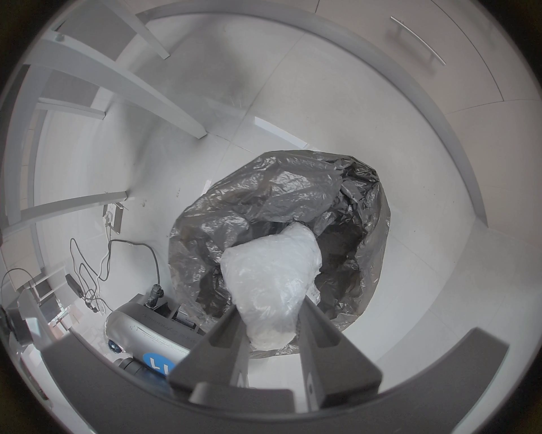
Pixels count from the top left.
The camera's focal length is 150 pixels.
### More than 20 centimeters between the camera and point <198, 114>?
Yes

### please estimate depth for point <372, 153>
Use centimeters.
Approx. 33.8 centimeters

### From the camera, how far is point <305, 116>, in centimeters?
Approx. 32.0 centimeters

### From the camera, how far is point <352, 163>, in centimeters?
Approx. 11.2 centimeters

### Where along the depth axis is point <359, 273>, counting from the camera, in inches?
Approx. 5.4 inches

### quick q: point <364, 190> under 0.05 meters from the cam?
No

